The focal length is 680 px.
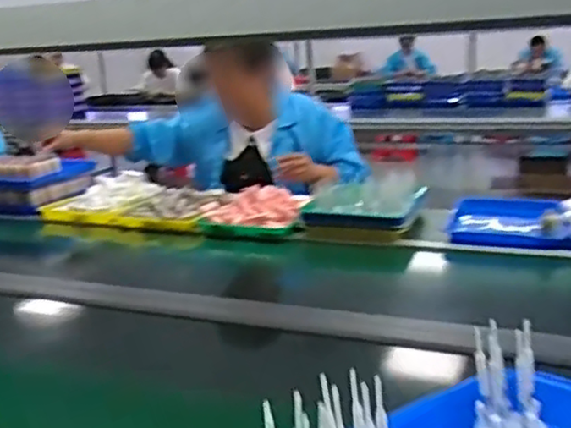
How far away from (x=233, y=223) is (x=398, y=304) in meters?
0.46

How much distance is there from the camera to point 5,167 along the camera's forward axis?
174.9cm

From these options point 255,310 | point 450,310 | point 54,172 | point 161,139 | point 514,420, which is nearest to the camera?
point 514,420

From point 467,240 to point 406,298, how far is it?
0.870 feet

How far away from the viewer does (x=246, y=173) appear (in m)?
1.90

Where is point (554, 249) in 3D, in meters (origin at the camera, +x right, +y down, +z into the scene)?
(0.521, 0.070, 1.334)

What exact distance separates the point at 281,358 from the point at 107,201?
61.7 cm

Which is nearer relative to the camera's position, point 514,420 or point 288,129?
point 514,420

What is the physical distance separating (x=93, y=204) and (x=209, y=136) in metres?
0.37

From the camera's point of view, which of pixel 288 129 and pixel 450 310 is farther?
pixel 288 129

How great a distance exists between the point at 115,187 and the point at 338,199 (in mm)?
624

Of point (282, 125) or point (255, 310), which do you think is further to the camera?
point (282, 125)

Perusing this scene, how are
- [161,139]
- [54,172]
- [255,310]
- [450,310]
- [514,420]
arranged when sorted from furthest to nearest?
[161,139]
[54,172]
[450,310]
[255,310]
[514,420]

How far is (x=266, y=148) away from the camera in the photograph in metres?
1.84

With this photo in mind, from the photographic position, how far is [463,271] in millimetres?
1504

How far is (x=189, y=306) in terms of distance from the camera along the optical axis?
3.801ft

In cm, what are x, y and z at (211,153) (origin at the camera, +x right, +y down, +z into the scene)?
(-20.7, -16.8, 187.0)

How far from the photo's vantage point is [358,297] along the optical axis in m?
1.71

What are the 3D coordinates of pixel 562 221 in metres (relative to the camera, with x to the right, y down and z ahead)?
(0.557, 0.014, 1.385)

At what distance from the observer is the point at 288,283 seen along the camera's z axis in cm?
174.2

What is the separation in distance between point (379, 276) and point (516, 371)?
127.4cm

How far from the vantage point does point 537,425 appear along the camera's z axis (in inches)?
14.97

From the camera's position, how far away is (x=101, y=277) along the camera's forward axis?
1.98 meters
